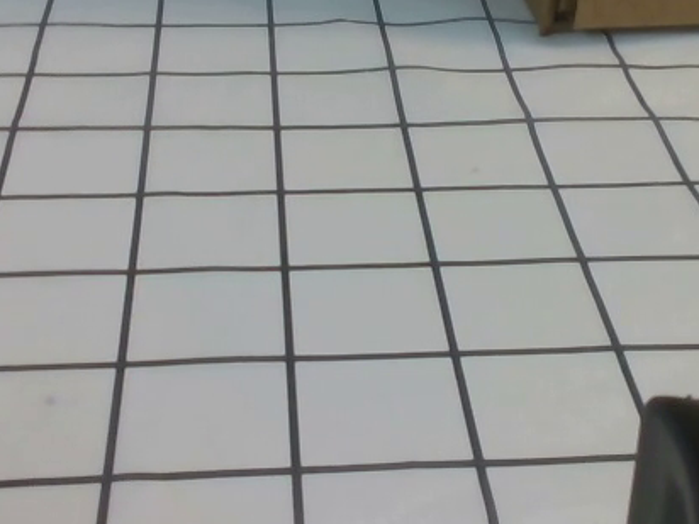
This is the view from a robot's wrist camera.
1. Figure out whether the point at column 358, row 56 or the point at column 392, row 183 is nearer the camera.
the point at column 392, row 183
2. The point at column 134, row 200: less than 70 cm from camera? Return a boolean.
true
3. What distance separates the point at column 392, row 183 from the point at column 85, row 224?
around 10.4 cm
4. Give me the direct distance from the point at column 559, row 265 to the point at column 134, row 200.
around 14.1 cm
